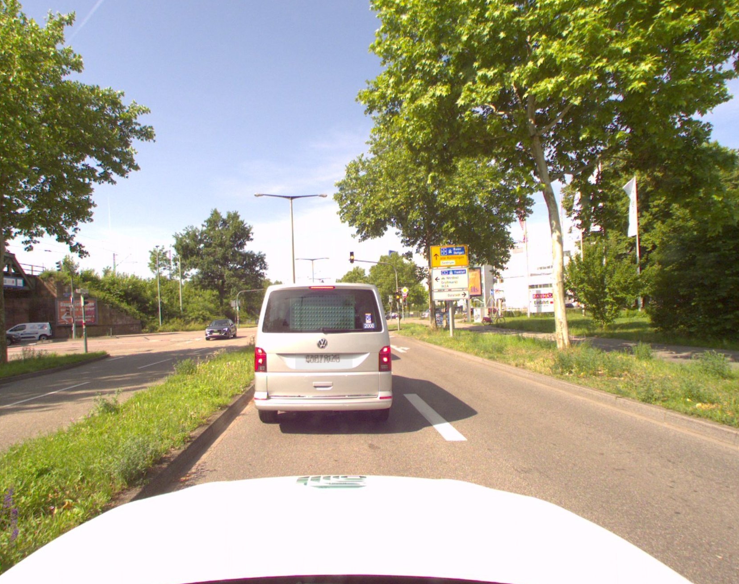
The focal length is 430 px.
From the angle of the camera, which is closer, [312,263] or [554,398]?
[554,398]

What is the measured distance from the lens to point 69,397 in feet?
27.8

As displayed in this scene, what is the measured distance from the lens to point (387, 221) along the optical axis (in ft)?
88.6

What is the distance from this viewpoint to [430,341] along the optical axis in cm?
2035

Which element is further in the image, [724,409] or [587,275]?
[587,275]

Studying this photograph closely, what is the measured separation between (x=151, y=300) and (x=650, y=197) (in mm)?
51692

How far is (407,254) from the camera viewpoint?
28.2m

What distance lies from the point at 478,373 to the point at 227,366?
20.3 ft

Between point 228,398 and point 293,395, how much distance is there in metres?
1.62

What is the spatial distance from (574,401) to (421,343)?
45.8 feet

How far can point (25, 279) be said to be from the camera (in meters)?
40.3

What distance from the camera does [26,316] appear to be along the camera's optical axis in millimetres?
40168

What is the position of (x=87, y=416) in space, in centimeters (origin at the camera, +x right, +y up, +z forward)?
(-435, -189, 617)

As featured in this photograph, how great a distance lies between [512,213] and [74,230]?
23.2m

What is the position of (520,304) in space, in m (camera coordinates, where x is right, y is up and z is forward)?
(17.80, -1.67, 54.55)

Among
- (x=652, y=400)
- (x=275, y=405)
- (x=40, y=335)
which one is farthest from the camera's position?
(x=40, y=335)

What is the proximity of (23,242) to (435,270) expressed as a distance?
1972 cm

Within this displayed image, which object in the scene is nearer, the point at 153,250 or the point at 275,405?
the point at 275,405

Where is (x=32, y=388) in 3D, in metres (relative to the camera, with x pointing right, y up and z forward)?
(-8.75, -2.46, 10.24)

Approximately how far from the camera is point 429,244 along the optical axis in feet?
90.8

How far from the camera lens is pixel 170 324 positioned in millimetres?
50543

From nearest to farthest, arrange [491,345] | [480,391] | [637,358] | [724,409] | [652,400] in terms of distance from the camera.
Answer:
[724,409] → [652,400] → [480,391] → [637,358] → [491,345]

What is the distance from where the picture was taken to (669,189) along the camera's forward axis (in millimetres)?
12894
